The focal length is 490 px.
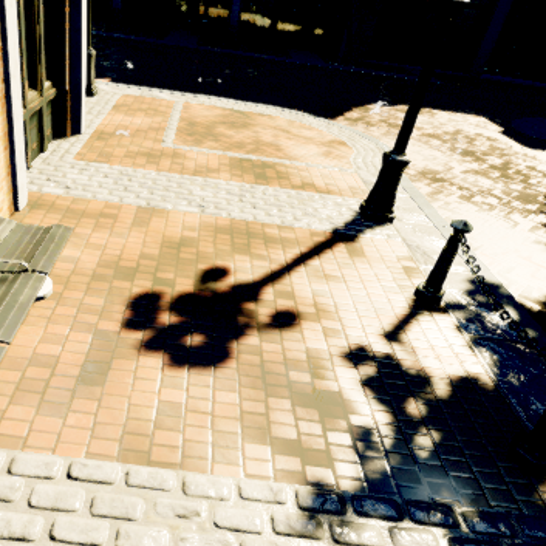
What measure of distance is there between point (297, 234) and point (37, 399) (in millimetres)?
3828

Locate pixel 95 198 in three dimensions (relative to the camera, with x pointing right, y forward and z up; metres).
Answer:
(-2.22, 5.87, 0.92)

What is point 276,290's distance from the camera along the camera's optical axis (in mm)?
4999

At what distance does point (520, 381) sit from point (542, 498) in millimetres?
1205

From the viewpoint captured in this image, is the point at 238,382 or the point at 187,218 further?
the point at 187,218

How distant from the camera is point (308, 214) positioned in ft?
22.2

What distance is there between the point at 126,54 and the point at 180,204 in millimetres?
11780

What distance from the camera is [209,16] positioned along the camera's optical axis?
21084mm

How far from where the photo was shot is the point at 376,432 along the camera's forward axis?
144 inches

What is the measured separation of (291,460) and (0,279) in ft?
7.73

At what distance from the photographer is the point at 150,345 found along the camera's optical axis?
12.7ft

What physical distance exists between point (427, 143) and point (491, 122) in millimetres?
4456

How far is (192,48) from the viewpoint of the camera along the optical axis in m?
18.1

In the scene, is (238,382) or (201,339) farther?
(201,339)

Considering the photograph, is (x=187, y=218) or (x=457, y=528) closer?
(x=457, y=528)

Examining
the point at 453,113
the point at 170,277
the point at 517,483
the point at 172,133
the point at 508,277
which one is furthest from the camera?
the point at 453,113

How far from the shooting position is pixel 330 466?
3297mm

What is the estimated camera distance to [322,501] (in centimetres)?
302

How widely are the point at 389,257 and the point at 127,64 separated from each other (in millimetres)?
11604

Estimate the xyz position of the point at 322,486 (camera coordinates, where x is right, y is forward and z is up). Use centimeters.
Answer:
(28, 314, -133)

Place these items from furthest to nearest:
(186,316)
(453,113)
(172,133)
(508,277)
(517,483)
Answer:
(453,113) → (172,133) → (508,277) → (186,316) → (517,483)

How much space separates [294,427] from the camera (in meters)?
3.49

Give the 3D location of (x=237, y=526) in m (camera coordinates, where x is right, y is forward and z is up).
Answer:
(-0.21, 2.73, -1.41)
